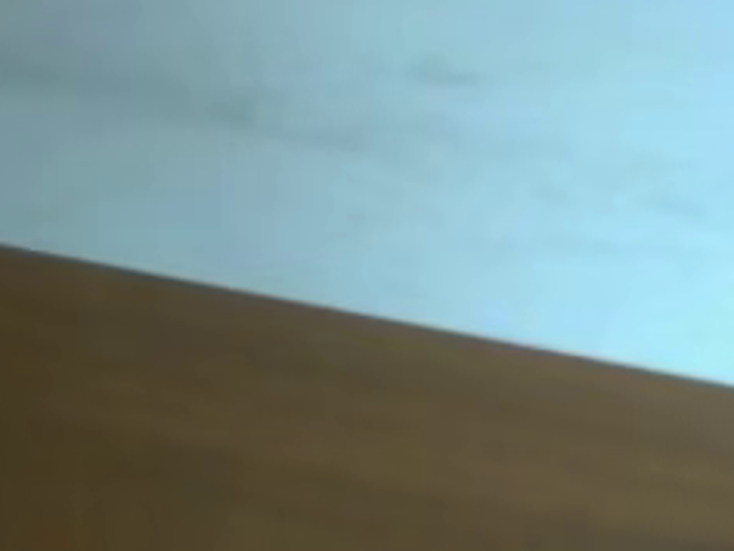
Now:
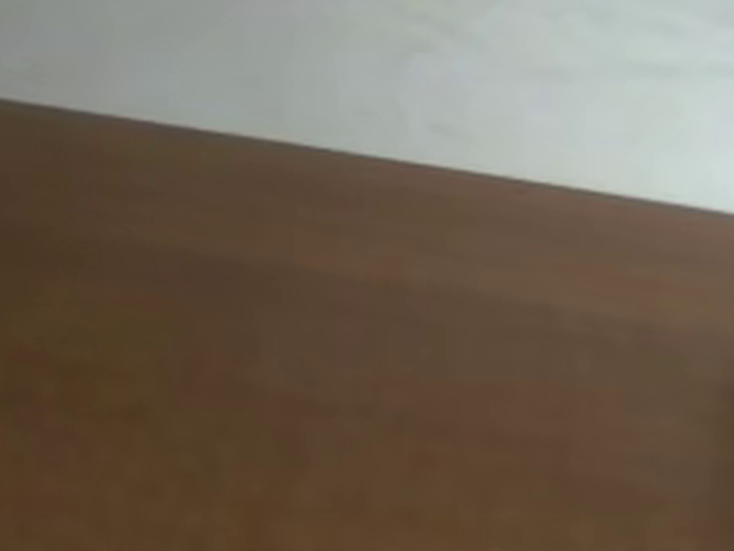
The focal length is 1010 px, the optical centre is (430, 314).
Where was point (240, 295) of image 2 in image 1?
[195, 494]
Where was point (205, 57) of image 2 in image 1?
[177, 214]
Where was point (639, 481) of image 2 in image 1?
out of view
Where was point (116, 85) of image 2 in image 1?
[90, 233]
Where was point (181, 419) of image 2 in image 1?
out of view
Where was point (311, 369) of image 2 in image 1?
out of view
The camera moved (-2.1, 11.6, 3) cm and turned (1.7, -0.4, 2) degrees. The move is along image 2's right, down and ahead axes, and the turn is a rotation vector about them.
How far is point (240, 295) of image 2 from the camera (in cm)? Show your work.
In image 1: (195, 494)
Lens distortion: small
With the camera's turn undone = (195, 494) rotated by (-1.7, 0.4, -2) degrees = (208, 533)
Parallax in y = 533 - 295 = 238 px
Pixels from centre = 533 - 314 = 219 px
Depth = (focal length * move down - pixels from centre * move ahead) / parallax = (1010 * 11.6 - 219 * 3) / 238 = (11716 - 657) / 238 = 11059 / 238 = 46.5 cm
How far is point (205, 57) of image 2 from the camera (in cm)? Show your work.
In image 1: (177, 214)
Lens distortion: small
With the camera's turn undone = (177, 214) rotated by (-1.7, 0.4, -2) degrees = (182, 253)
Parallax in y = 253 - 57 = 196 px
Pixels from centre = 253 - 314 = -61 px
Depth = (focal length * move down - pixels from centre * move ahead) / parallax = (1010 * 11.6 - (-61) * 3) / 196 = (11716 - (-183)) / 196 = 11899 / 196 = 60.7 cm
